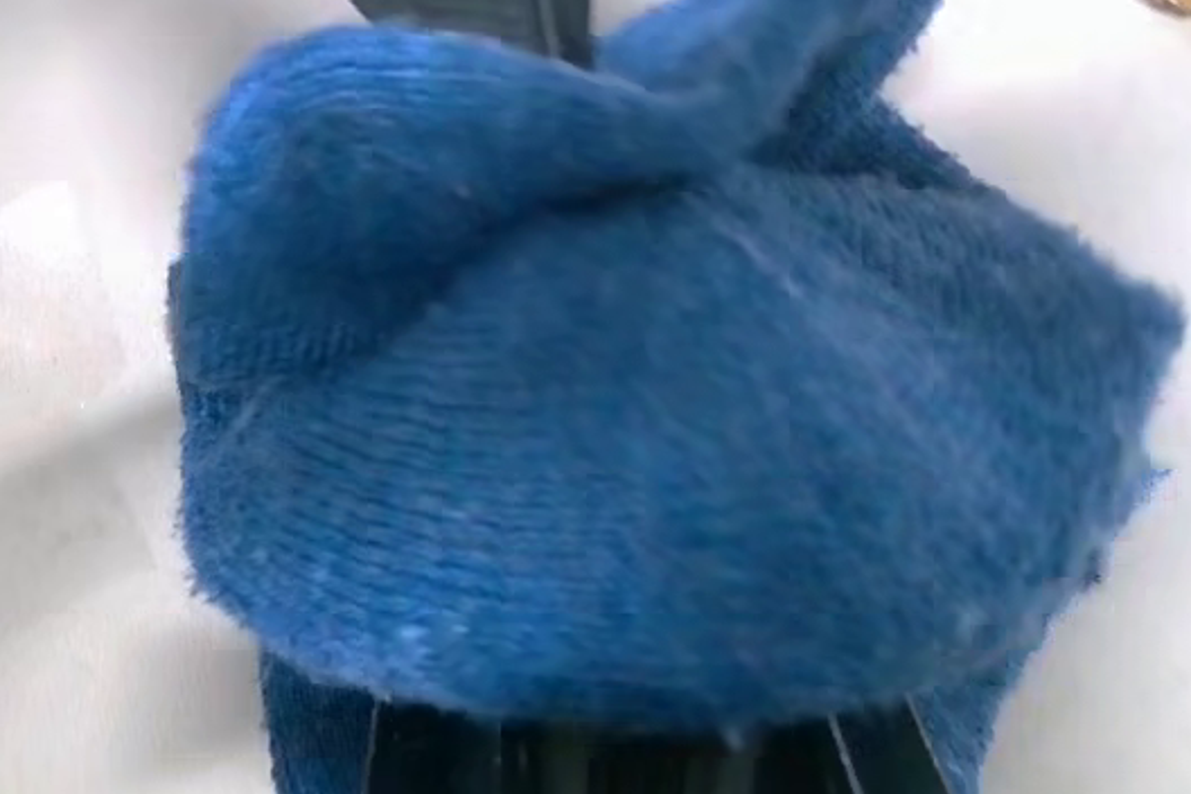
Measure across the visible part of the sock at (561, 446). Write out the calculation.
Real span: about 7.5 cm
Endpoints: (193, 564), (1117, 269)
Span in the image = sqrt((1117 - 193)^2 + (564 - 269)^2) = 970 px
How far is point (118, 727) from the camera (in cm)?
9.9
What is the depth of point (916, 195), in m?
0.071
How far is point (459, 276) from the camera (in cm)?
6.1
